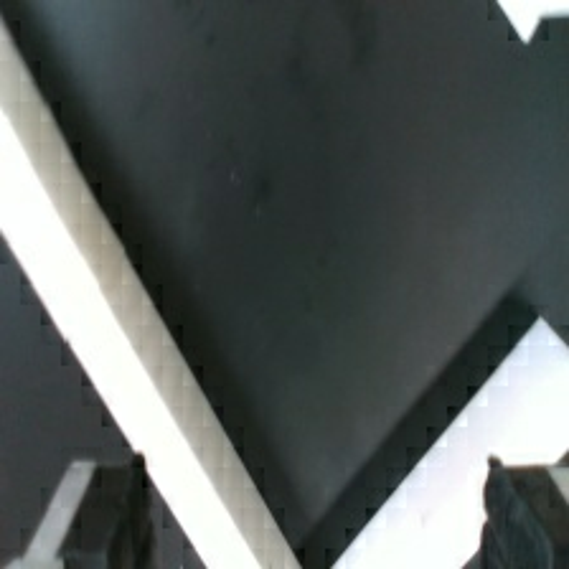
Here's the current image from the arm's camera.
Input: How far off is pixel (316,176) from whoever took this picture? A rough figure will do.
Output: Maybe 8 in.
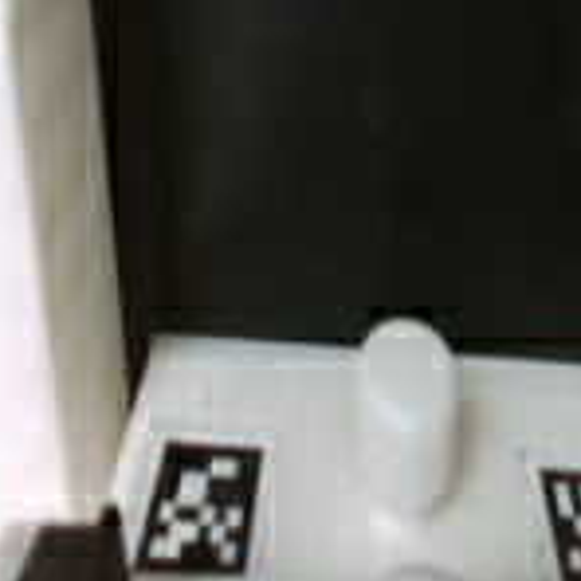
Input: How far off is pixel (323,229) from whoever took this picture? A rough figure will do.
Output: Maybe 5 in.
